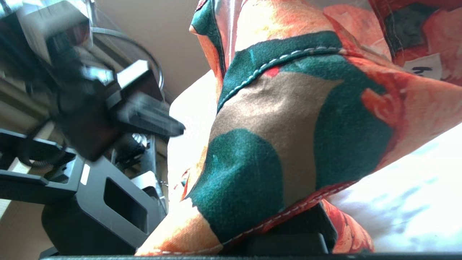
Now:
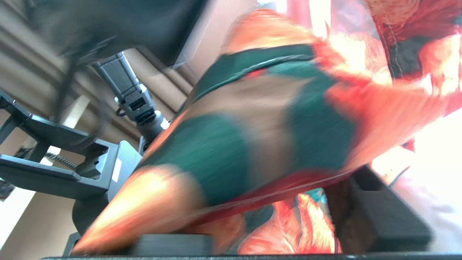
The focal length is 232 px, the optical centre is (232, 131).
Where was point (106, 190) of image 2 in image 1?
[75, 192]
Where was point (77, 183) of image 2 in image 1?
[45, 187]
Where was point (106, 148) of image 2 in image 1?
[74, 155]
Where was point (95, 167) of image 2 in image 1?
[63, 172]
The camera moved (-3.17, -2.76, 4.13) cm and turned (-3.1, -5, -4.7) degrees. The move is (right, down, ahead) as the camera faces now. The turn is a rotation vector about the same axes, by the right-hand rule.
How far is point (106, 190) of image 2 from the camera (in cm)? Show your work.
In image 1: (75, 192)
Lens distortion: small
With the camera's turn undone = (75, 192) rotated by (3.1, 5, 4.7) degrees = (101, 165)
Disparity in y = 165 − 190 = -25 px
Pixels from centre = 165 − 131 = 34 px
Depth = (focal length × move down − pixels from centre × move ahead) ÷ disparity = (232 × (-2.76) − 34 × 4.13) ÷ (-25) = (-640.32 − 140.42) ÷ (-25) = -780.74 ÷ (-25) = 31.2 cm
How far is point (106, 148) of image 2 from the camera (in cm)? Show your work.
In image 1: (74, 155)
Lens distortion: small
With the camera's turn undone = (74, 155) rotated by (3.1, 5, 4.7) degrees = (102, 130)
Disparity in y = 130 − 148 = -18 px
Pixels from centre = 130 − 131 = -1 px
Depth = (focal length × move down − pixels from centre × move ahead) ÷ disparity = (232 × (-2.76) − (-1) × 4.13) ÷ (-18) = (-640.32 − (-4.13)) ÷ (-18) = -636.19 ÷ (-18) = 35.3 cm
